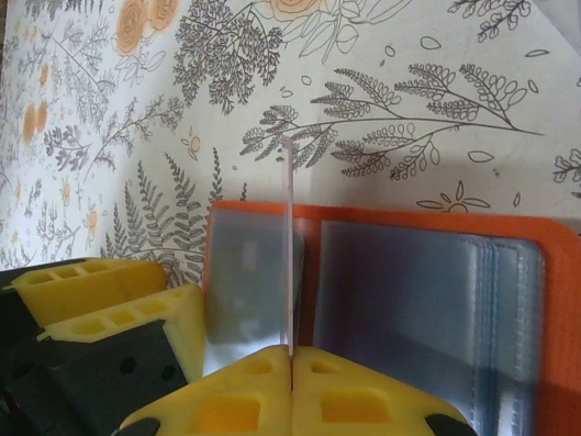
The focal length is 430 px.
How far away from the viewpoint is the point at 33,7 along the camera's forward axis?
1.380ft

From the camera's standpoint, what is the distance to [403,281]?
0.11 m

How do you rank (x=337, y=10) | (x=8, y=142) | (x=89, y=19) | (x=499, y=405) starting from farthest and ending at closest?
(x=8, y=142) > (x=89, y=19) > (x=337, y=10) > (x=499, y=405)

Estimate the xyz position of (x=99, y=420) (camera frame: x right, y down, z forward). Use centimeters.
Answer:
(-6.0, 6.4, 13.5)

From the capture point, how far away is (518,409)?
9.2cm

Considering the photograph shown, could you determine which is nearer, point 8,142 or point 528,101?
point 528,101

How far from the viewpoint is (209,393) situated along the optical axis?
2.84 inches

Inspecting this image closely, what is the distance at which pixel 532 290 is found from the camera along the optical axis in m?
0.09

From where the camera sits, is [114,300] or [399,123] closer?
[399,123]

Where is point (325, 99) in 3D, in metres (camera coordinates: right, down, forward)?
(0.012, -0.041, 0.148)

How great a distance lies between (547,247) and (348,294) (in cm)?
5.3

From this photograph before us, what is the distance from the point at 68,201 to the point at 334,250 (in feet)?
0.87

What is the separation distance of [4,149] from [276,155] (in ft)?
1.45

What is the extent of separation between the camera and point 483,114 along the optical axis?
0.11 m

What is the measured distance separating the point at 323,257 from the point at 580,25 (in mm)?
88

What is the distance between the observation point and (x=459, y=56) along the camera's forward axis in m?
0.12

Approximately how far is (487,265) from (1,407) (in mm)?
142

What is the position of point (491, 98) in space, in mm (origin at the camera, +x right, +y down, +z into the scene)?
(52, -31, 109)

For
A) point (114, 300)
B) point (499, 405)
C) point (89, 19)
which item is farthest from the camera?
point (89, 19)

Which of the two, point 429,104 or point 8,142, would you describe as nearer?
point 429,104

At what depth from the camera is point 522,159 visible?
0.341ft

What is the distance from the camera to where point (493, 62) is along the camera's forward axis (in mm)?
109

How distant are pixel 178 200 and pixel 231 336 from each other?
0.256 ft
